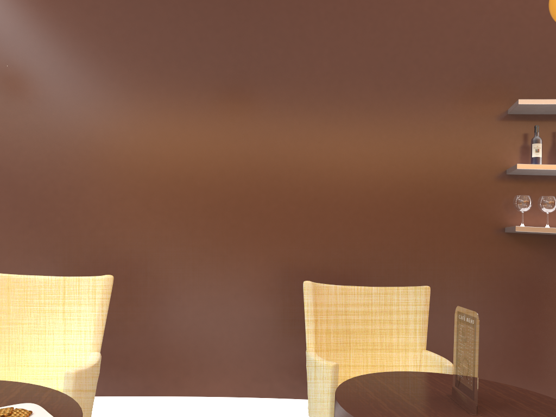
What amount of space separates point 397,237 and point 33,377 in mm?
2463

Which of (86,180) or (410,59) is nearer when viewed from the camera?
(86,180)

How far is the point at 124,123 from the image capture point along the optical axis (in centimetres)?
340

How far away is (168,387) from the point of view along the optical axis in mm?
3352

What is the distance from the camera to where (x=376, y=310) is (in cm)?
277

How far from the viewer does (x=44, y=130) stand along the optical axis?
3.29m

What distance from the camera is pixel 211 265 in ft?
11.3

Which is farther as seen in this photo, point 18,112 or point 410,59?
point 410,59

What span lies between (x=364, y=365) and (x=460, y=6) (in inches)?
107

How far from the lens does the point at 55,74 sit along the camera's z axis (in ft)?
10.9

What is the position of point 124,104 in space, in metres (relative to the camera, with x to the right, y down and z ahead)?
(-1.09, -0.74, 3.41)

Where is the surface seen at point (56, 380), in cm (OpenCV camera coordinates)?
(-103, 81, 225)

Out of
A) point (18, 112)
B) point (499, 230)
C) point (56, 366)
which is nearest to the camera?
point (56, 366)

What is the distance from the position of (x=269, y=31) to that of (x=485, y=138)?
1.78m

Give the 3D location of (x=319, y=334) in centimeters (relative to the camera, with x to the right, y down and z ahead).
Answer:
(22, 68, 258)

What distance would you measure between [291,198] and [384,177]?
0.70 meters

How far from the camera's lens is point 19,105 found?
3.26 m

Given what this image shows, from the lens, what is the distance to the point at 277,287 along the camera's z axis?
3490mm

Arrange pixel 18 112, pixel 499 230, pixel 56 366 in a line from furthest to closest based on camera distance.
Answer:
pixel 499 230 > pixel 18 112 > pixel 56 366

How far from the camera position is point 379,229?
3.55 m

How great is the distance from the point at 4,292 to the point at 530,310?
3.29 meters

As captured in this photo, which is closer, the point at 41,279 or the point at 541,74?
the point at 41,279

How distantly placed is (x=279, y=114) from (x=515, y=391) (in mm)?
2381
